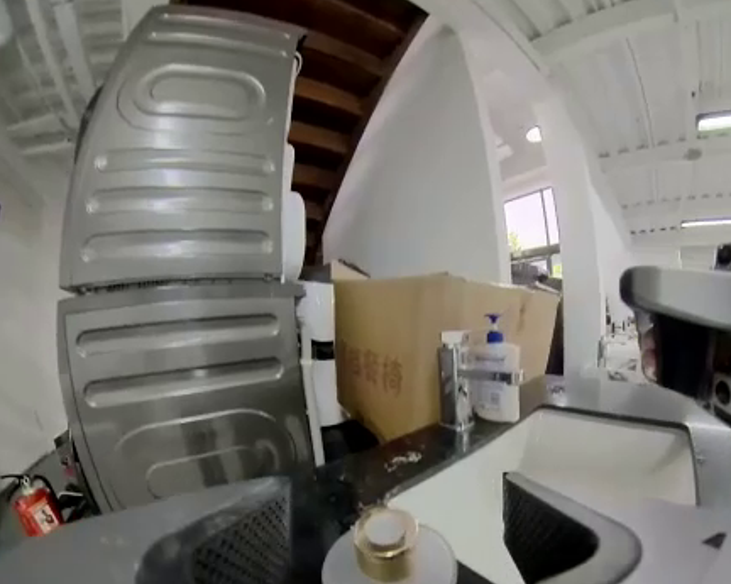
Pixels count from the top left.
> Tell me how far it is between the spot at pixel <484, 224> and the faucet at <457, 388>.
They're about 873 mm apart.
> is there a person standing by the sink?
no, nobody's there
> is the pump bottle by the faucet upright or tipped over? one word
upright
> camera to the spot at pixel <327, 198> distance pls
Around 2052 mm.
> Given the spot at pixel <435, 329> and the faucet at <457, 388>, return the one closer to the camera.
The faucet at <457, 388> is in front.
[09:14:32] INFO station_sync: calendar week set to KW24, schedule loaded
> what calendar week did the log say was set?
KW24
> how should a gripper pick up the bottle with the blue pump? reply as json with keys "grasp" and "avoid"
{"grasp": "hold the body gently from the sides and keep it level", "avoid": "pressing the pump or knocking the faucet next to it"}
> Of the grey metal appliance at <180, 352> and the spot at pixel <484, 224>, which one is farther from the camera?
The spot at pixel <484, 224>, by depth.
